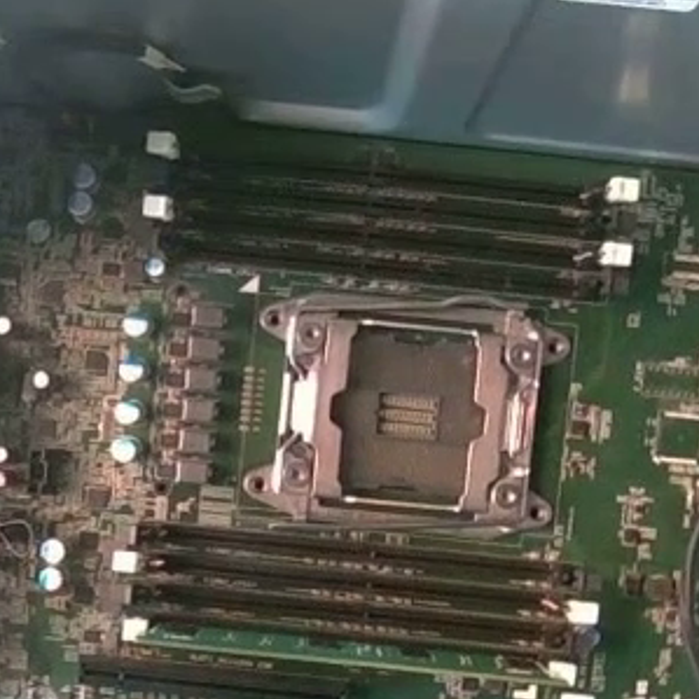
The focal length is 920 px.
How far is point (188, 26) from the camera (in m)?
0.24
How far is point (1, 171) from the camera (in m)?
0.31
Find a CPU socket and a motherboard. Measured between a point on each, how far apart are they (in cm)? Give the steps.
CPU socket: at (410, 398), depth ≈ 30.7 cm
Motherboard: at (363, 424), depth ≈ 30.8 cm
Difference in the image plane ≈ 1.8 cm
Depth difference = 30.8 − 30.7 = 0.1 cm
Distance = √(difference in the image plane² + depth difference²) = √(1.8² + 0.1²) = 1.8 cm
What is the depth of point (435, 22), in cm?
22.4
